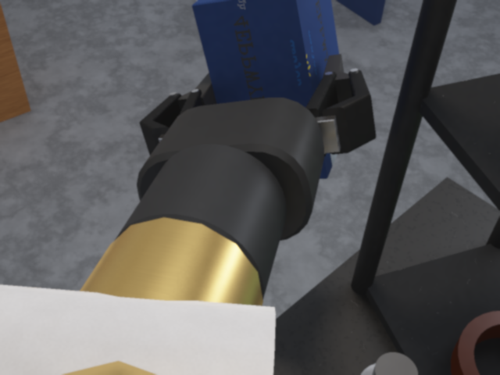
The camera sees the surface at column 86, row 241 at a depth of 58 inches.
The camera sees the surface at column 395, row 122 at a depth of 18 inches.
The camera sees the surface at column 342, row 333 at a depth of 22 inches.
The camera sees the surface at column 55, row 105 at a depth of 71 inches.
